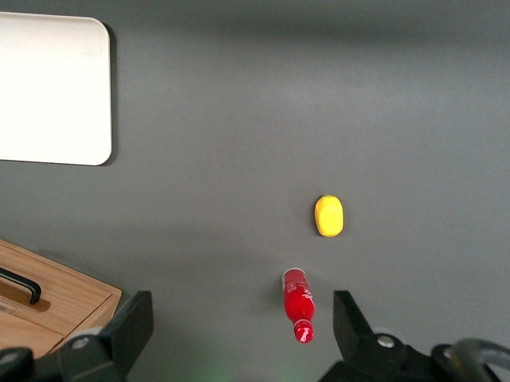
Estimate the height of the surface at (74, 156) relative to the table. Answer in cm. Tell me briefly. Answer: It's 0.0 centimetres up.
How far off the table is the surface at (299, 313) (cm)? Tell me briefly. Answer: Its height is 15.0 centimetres.
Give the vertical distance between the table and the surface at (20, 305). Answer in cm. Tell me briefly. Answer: It's 14.6 centimetres up.
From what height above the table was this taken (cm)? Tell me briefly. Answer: The camera is at 59.7 centimetres.
